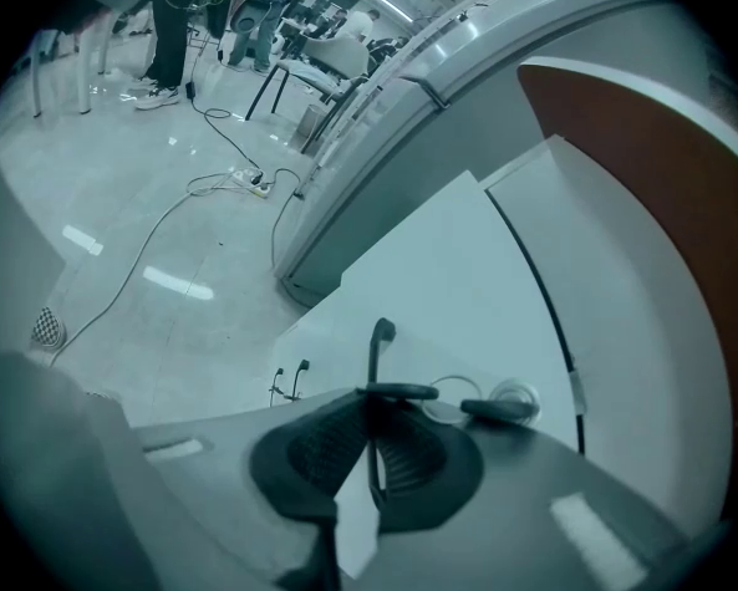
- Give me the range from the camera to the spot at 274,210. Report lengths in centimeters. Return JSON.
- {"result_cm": 77.8}
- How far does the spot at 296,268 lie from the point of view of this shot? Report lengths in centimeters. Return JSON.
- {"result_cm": 58.3}
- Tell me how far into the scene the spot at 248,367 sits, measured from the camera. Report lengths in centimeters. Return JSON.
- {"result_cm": 49.4}
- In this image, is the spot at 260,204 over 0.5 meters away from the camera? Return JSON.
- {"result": true}
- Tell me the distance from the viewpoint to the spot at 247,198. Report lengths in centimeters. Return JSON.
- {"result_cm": 70.2}
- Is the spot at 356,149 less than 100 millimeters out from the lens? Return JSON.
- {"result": false}
